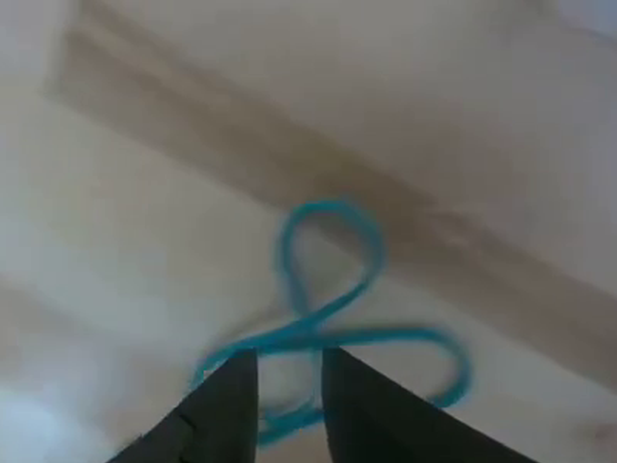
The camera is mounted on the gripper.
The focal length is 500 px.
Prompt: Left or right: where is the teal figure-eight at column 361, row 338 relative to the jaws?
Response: The lateral correction needed for the teal figure-eight at column 361, row 338 is to the right.

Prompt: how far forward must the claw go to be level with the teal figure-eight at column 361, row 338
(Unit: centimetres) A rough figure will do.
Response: Measured along the approach axis, the fingertips are short of the teal figure-eight at column 361, row 338 by 2 centimetres.

